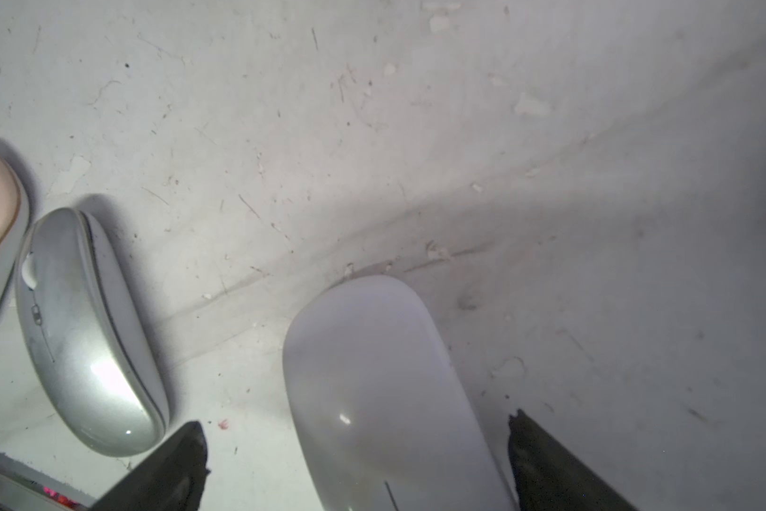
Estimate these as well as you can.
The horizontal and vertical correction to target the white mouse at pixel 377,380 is 1cm right and 2cm up.
